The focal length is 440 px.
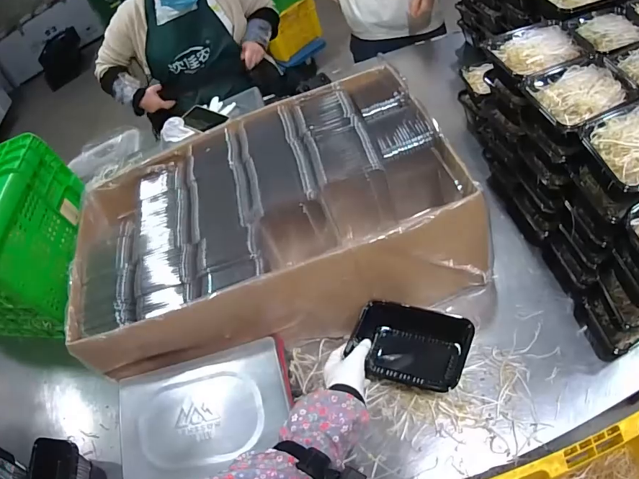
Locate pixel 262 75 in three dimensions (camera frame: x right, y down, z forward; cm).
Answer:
(-17.4, -50.7, 130.2)

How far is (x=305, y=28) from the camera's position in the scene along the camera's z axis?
2.783 m

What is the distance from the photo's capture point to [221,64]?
3.975 feet

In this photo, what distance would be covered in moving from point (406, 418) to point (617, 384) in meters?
0.355

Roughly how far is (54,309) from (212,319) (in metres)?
0.429

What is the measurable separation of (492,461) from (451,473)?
65mm

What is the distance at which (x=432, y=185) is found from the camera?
805mm

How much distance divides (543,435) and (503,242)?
1.245ft

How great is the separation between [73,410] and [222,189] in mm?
585

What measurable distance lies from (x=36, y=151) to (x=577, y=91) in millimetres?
989

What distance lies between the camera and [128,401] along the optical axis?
2.190ft

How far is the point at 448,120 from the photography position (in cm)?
105.7

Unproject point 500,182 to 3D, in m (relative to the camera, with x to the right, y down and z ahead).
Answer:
(0.359, -0.106, 0.824)

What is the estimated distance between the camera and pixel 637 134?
0.468m

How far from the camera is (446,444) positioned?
0.609 meters

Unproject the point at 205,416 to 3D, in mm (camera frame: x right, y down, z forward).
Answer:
(-172, 277, 635)

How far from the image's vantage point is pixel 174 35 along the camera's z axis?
1.139 meters

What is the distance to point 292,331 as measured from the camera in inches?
29.54
